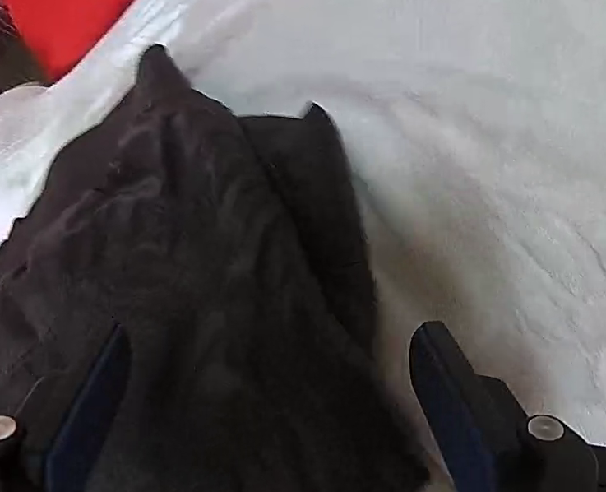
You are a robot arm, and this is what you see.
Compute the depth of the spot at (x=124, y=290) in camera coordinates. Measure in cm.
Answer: 21.7 cm
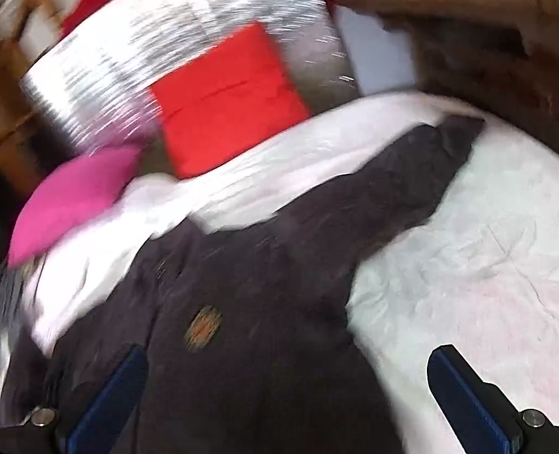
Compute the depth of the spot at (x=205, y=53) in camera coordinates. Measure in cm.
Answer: 89.8 cm
